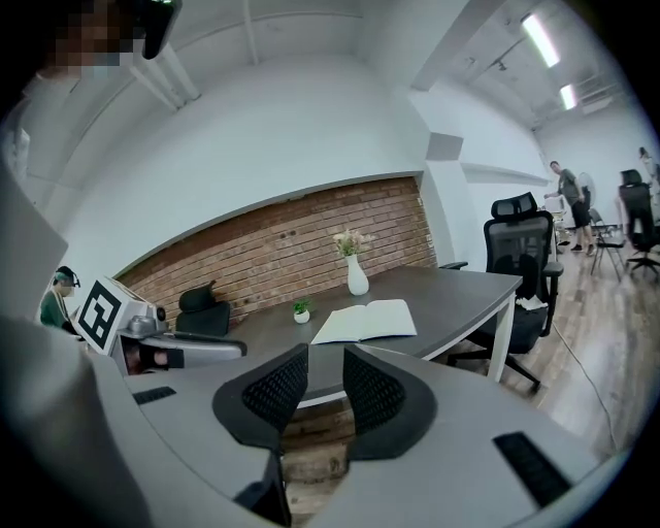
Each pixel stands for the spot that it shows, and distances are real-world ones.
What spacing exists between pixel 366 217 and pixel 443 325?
2.937 ft

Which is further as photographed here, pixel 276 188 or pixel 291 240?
pixel 291 240

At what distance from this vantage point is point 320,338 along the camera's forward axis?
0.436 metres

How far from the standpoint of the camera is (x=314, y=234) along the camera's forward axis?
3.356ft

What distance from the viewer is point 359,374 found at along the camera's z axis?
0.267ft

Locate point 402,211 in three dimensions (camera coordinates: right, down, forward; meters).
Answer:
(0.564, -0.426, 1.090)

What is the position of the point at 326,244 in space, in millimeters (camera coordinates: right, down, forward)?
(-20, -151, 1036)

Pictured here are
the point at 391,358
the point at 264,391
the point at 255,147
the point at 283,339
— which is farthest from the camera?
the point at 255,147

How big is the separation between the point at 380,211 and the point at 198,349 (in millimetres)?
1183

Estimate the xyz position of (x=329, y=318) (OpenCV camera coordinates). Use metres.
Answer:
(0.001, 0.192, 0.568)

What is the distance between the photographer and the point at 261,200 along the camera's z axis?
2.762ft

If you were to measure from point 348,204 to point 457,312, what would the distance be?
3.034 ft

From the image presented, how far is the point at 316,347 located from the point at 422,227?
1.187 metres

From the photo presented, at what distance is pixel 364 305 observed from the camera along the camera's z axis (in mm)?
576

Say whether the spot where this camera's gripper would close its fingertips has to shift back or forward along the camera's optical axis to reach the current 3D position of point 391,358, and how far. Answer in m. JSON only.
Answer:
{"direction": "back", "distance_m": 0.029}

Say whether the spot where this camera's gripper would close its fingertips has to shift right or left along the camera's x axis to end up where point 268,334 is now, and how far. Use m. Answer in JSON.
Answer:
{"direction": "left", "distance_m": 0.234}

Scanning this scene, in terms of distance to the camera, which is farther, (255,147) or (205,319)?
(255,147)

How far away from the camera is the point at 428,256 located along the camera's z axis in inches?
44.42

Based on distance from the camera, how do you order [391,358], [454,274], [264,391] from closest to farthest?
[264,391] → [391,358] → [454,274]

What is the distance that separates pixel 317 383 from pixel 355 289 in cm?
51.5

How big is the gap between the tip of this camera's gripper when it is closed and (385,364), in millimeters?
50

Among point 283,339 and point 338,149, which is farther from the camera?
point 338,149

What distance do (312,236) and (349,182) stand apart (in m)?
0.438

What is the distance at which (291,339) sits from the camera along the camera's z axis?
0.486 m

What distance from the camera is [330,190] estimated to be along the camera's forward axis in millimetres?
1020

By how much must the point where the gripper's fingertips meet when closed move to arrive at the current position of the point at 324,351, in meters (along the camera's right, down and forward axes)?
(-0.006, 0.169, 0.275)

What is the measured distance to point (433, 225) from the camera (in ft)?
3.467
